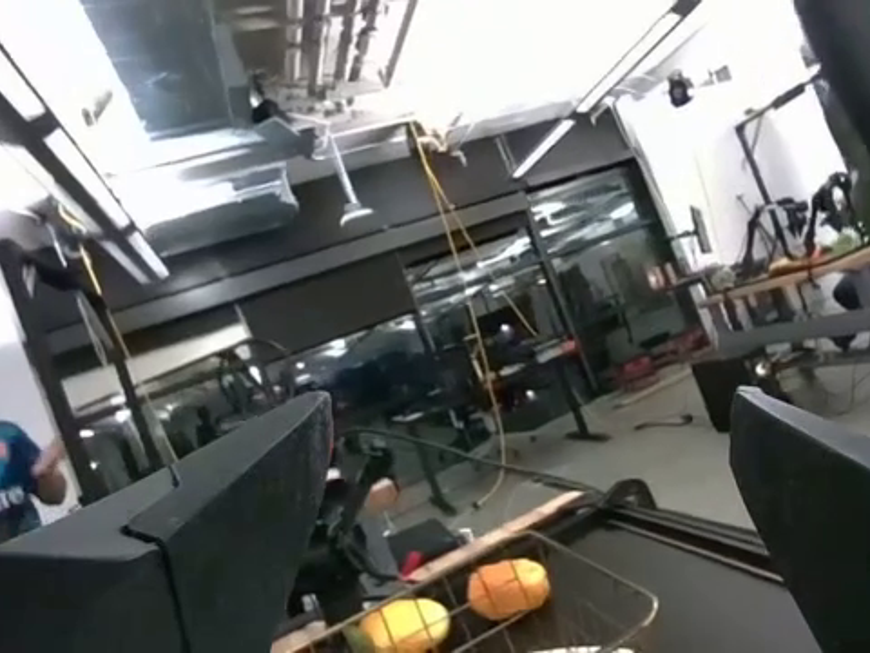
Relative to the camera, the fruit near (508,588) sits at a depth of 62.5 centimetres.
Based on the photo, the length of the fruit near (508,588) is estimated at 8.6 centimetres.
